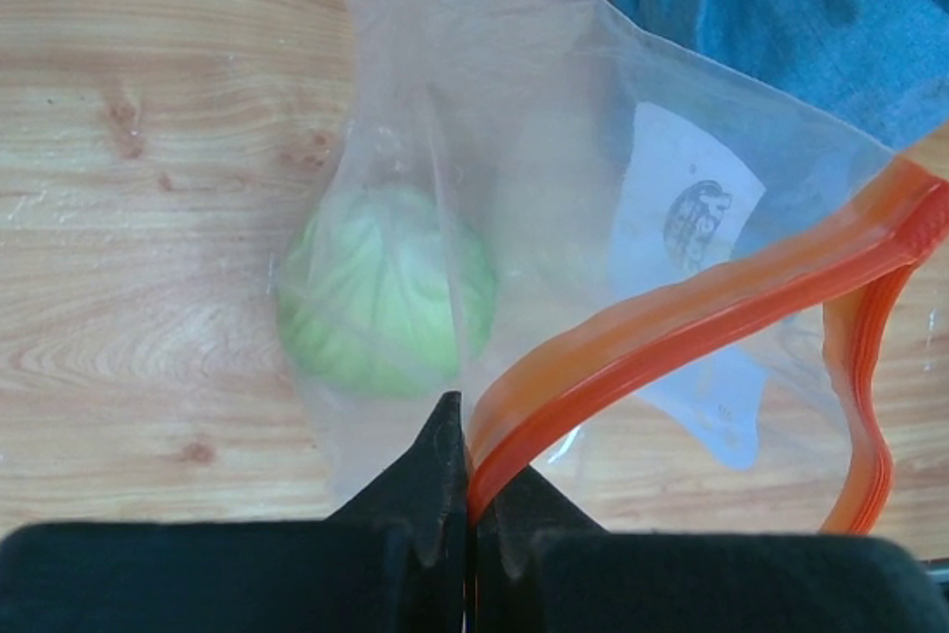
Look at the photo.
Quick one: the round pale-green toy cabbage or the red-orange zipper, which is farther out from the camera?

It's the round pale-green toy cabbage.

Check whether the round pale-green toy cabbage measures more than 50mm from side to side. Return a boolean.

True

From this vantage point, how far off is the bag?

Somewhere near 376mm.

